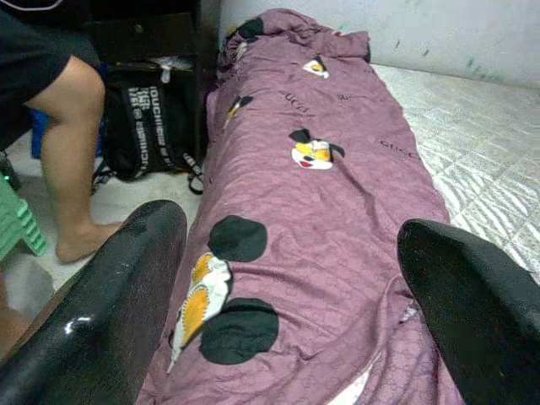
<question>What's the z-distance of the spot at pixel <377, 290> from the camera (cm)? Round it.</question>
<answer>Close to 45 centimetres.</answer>
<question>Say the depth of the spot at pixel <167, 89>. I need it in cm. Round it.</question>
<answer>Its depth is about 108 centimetres.</answer>
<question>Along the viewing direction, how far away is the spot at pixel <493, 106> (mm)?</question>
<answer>1168 millimetres or so.</answer>
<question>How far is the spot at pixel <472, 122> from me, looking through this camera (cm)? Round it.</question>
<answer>103 centimetres or so.</answer>
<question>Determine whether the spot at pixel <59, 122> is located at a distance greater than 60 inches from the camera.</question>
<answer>no</answer>
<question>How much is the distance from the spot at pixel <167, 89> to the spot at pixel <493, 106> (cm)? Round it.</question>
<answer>roughly 109 centimetres</answer>
